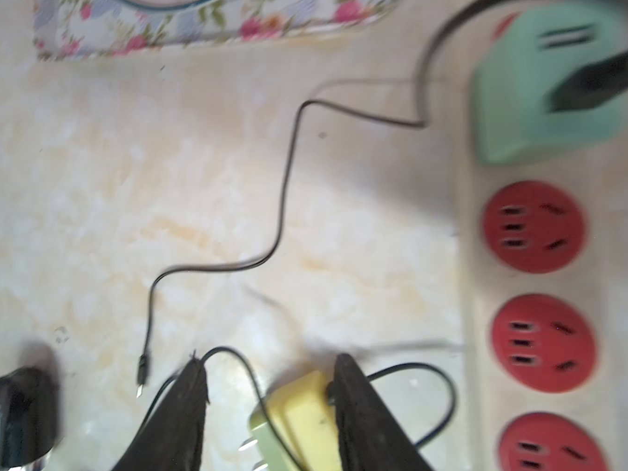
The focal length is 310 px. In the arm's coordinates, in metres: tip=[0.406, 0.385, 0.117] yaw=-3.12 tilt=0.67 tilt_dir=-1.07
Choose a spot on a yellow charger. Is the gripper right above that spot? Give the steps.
Yellow charger: pixel (299, 423)
Going straight down, the gripper lands at: (328, 309)
Offset right in the picture ≈ -0.013 m
Offset up in the picture ≈ -0.052 m
Picture right, in the arm's axes = (cos(yaw), sin(yaw)) = (cos(-3.12), sin(-3.12)) = (-1.000, -0.022)
Picture up, in the arm's axes = (-sin(yaw), cos(yaw)) = (0.022, -1.000)
Move = offset right × picture right + offset up × picture up = -0.013 × (-1.000, -0.022) + (-0.052) × (0.022, -1.000) = (0.012, 0.052) m
New position = tip + move = (0.406, 0.385) + (0.012, 0.052) = (0.418, 0.437) m
Distance to move = √(0.012² + 0.052²) = 0.053 m
Lined up (within 0.02 m)? 0.053 ≥ 0.02, so no
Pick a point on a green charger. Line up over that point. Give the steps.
Green charger: pixel (550, 89)
Going straight down, the gripper lands at: (328, 309)
Offset right in the picture ≈ 0.081 m
Offset up in the picture ≈ 0.080 m
Picture right, in the arm's axes = (cos(yaw), sin(yaw)) = (cos(-3.12), sin(-3.12)) = (-1.000, -0.022)
Picture up, in the arm's axes = (-sin(yaw), cos(yaw)) = (0.022, -1.000)
Move = offset right × picture right + offset up × picture up = 0.081 × (-1.000, -0.022) + 0.080 × (0.022, -1.000) = (-0.079, -0.082) m
New position = tip + move = (0.406, 0.385) + (-0.079, -0.082) = (0.327, 0.303) m
Distance to move = √((-0.079)² + (-0.082)²) = 0.114 m
Already lined up (within 0.02 m)? 0.114 ≥ 0.02, so no
